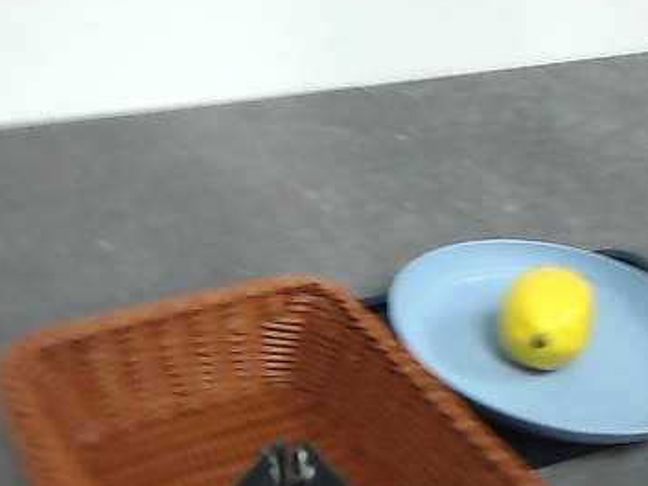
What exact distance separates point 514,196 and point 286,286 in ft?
1.09

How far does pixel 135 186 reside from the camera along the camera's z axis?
0.70 meters

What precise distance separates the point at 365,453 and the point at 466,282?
0.19 meters

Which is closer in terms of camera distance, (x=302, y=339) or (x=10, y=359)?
(x=10, y=359)

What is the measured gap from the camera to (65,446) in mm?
398

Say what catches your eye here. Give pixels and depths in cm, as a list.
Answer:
- brown wicker basket [168, 393]: 45.1 cm
- light-blue plate [647, 374]: 52.3 cm
- yellow lemon [549, 319]: 48.9 cm

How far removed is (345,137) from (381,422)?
0.44 meters

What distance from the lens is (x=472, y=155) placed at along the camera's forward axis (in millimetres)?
804

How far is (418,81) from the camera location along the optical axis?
0.97 m

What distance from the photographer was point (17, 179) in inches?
27.04

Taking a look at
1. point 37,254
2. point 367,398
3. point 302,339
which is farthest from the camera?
point 37,254

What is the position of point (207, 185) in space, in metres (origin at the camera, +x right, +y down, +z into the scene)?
(-0.099, -0.049, 0.712)

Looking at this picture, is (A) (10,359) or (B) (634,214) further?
(B) (634,214)

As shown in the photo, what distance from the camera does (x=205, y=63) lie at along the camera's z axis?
841mm

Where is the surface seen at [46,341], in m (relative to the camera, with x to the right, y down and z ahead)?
(-0.140, 0.050, 0.414)

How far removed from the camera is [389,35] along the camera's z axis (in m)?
0.93

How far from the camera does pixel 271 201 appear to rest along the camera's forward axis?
69.5 cm

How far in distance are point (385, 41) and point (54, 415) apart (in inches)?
25.02
